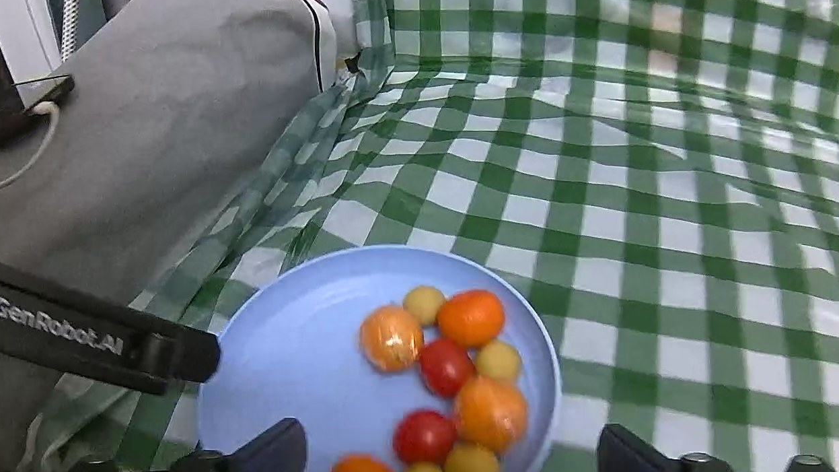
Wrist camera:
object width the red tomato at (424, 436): 1.2 inches
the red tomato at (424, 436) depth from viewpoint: 9.4 inches
